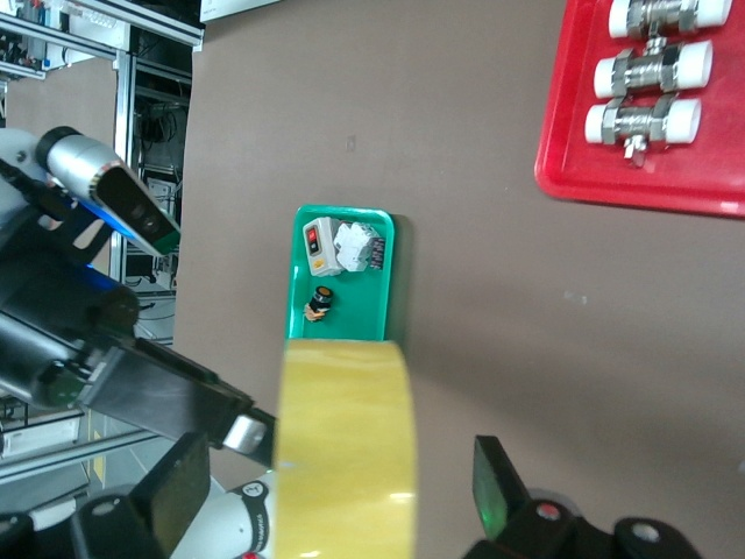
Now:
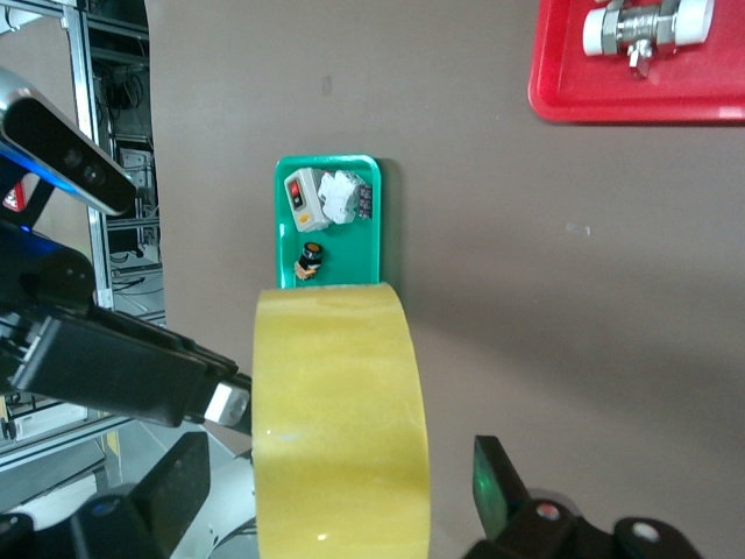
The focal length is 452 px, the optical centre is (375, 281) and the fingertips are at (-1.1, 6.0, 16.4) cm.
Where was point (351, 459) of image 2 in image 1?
[353, 487]
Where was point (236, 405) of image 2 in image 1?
[253, 436]
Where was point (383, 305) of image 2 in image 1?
[388, 361]
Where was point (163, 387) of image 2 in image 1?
[195, 413]
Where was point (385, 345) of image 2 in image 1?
[388, 395]
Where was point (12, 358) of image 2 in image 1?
[73, 377]
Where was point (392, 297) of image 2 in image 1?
[397, 354]
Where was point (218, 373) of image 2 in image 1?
[240, 406]
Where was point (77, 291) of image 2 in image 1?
[126, 323]
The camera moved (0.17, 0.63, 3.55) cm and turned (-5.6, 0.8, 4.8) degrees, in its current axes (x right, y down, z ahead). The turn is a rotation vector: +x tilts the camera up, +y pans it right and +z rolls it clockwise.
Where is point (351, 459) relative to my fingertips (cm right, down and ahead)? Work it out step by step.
Match in image 1: (353, 487)
Lens distortion: small
With the camera's turn undone = (353, 487) rotated by (5.6, -0.8, -4.8) degrees = (362, 437)
Disparity in y = 437 - 459 = -22 px
Pixels from centre = 437 - 281 = 156 px
Depth = (focal length * move down - pixels from centre * move ahead) / disparity = (452 * 0.63 - 156 * 3.55) / (-22) = (284.76 - 553.8) / (-22) = -269.04 / (-22) = 12.2 cm
Right of the camera = (x - centre x) * depth / focal length = (351 - 375) * 12.2 / 452 = -0.6 cm
Down from the camera = (y - centre y) * depth / focal length = (459 - 281) * 12.2 / 452 = 4.8 cm
Offset = (right, down, depth) - fingertips = (-0.6, 4.8, 12.2) - (-1.1, 6.0, 16.4) = (0.5, -1.2, -4.2) cm
Is that point where the fingertips would close? maybe
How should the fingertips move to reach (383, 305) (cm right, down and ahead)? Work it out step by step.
Match in image 1: (388, 361)
Lens distortion: small
With the camera's turn undone = (388, 361) rotated by (5.6, -0.8, -4.8) degrees = (386, 315)
Disparity in y = 315 - 305 = 10 px
Pixels from centre = 315 - 281 = 34 px
Depth = (focal length * move down - pixels from centre * move ahead) / disparity = (452 * 0.63 - 34 * 3.55) / 10 = (284.76 - 120.7) / 10 = 164.06 / 10 = 16.4 cm
Right of the camera = (x - centre x) * depth / focal length = (383 - 375) * 16.4 / 452 = 0.3 cm
Down from the camera = (y - centre y) * depth / focal length = (305 - 281) * 16.4 / 452 = 0.9 cm
Offset = (right, down, depth) - fingertips = (0.3, 0.9, 16.4) - (-1.1, 6.0, 16.4) = (1.4, -5.1, 0.0) cm
Is that point where the fingertips would close? no
